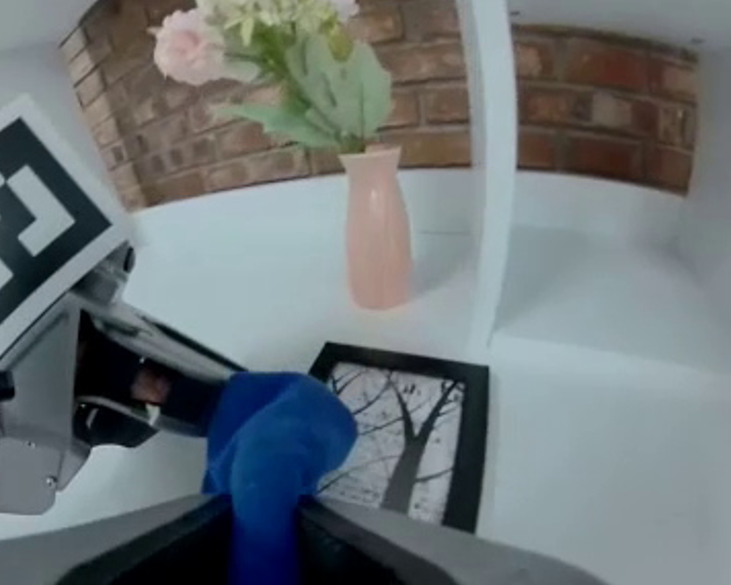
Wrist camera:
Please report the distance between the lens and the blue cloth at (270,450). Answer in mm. 93 millimetres
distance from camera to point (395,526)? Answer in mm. 73 millimetres
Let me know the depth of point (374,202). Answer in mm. 238 millimetres
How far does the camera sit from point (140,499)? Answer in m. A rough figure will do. 0.13 metres
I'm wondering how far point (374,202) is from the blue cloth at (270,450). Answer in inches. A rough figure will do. 8 inches
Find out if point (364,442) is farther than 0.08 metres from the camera Yes
